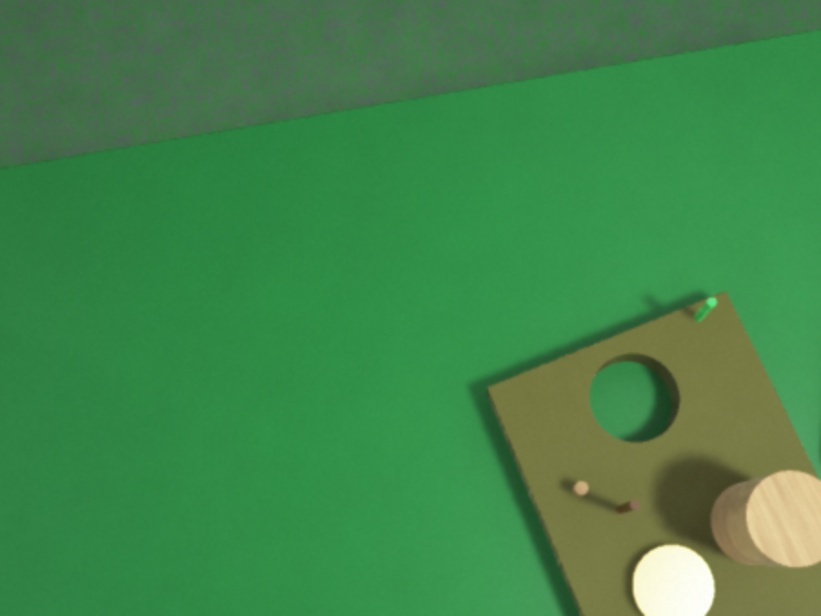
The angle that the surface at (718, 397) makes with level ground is 0°.
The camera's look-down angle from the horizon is 72°.
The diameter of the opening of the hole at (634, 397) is 0.05 m.
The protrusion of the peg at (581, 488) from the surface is 0.01 m.
